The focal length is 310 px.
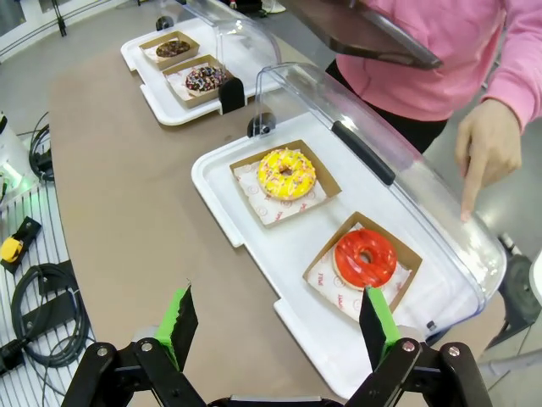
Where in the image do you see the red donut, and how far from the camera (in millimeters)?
(364, 259), 440 millimeters

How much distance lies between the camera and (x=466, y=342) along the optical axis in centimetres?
38.8

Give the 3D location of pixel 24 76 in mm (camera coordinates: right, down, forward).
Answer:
(-2551, -1376, 2182)

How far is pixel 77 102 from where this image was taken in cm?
64.1

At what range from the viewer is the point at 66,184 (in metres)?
0.512

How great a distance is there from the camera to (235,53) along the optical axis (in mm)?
554

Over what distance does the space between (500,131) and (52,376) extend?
84.3 centimetres

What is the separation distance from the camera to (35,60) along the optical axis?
2332 millimetres

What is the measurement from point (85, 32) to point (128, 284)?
355.4 centimetres

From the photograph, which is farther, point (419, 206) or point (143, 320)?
point (143, 320)

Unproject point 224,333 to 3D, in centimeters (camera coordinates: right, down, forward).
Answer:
(-6.4, 17.0, 39.6)

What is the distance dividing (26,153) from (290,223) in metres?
0.799

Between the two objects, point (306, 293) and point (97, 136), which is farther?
point (97, 136)

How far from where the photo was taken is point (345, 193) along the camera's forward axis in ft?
1.695

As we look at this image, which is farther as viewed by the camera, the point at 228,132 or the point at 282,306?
the point at 228,132

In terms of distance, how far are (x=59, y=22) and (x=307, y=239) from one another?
4.089 metres

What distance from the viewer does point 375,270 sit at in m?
0.406

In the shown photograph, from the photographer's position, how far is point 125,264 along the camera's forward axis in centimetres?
43.9
